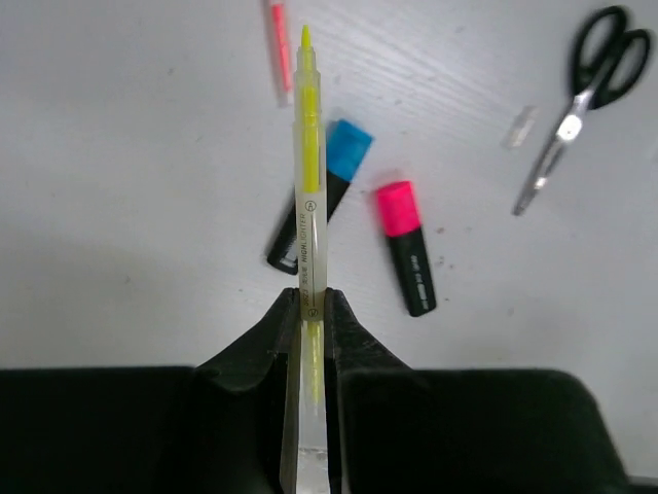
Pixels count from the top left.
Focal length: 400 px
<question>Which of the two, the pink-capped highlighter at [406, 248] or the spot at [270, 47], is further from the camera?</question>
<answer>The pink-capped highlighter at [406, 248]</answer>
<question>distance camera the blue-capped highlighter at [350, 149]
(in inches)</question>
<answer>10.0 in</answer>
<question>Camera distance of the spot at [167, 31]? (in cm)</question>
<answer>21.9 cm</answer>
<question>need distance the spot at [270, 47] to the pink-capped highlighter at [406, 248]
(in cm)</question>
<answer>15.4 cm</answer>
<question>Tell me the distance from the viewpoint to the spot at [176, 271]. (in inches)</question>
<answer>10.2 in</answer>
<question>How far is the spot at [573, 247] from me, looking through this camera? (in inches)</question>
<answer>13.5 in</answer>
